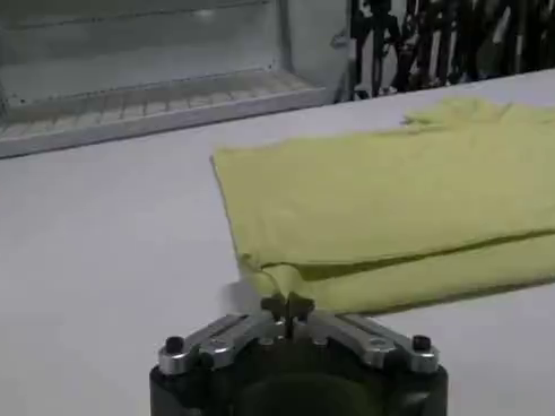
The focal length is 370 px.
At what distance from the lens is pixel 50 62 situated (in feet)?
3.580

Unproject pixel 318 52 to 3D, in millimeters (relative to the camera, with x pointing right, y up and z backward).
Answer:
(148, 571, -1381)

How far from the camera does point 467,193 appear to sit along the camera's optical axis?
356mm

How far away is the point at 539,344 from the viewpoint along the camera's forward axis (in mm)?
212

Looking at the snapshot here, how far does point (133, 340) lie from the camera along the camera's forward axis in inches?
9.02

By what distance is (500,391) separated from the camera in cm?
18.8

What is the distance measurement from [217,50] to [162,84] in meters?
0.214

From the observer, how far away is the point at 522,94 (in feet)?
2.075

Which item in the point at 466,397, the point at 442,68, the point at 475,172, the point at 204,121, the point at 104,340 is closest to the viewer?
the point at 466,397

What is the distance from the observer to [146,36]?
114.4 cm

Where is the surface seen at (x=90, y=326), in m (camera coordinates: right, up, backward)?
(-0.124, -0.079, -0.242)

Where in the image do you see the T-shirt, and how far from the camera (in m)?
(409,205), 0.345 m

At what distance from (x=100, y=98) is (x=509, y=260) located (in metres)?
1.151

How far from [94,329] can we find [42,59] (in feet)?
3.767

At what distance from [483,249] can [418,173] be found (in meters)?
0.133

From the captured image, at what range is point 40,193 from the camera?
425 mm

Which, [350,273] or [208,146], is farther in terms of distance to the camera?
[208,146]

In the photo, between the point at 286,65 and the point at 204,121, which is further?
the point at 286,65
